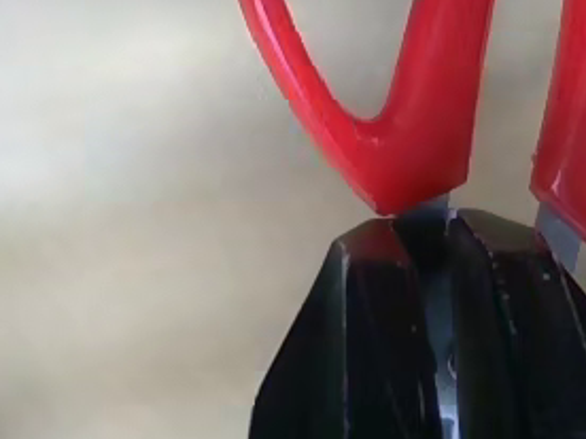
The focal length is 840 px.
How far is pixel (45, 283) from where the picture was taken? Answer in centimeters. Answer: 20.4 cm
Would you say pixel (177, 177) or pixel (580, 68) is farther from the camera? Answer: Pixel (177, 177)
how far away is pixel (432, 206) from the camera in this shot
Answer in centimeters. Answer: 9.2 cm
What's the distance from my viewpoint to pixel (357, 325)? Answer in centimeters. Answer: 7.4 cm
In terms of distance to the camera, which is greater: pixel (436, 206) or pixel (98, 249)? Answer: Pixel (98, 249)
